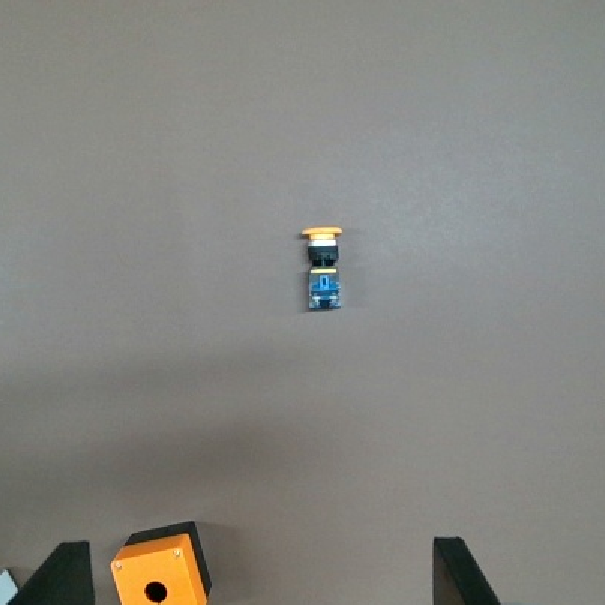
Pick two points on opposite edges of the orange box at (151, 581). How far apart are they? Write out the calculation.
Actual size: about 8.8 cm
Endpoints: (117, 590), (206, 568)
Size in the image = sqrt((206 - 117)^2 + (590 - 568)^2) = 92 px
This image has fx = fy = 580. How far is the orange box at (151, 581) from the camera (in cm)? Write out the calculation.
Depth = focal length * actual size / size in the image = 580 * 8.8 / 92 = 55.5 cm
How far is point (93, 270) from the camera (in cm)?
58.5
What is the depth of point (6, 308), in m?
0.592
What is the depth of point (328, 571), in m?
0.612
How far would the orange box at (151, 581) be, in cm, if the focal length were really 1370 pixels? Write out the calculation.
Depth = focal length * actual size / size in the image = 1370 * 8.8 / 92 = 131.0 cm
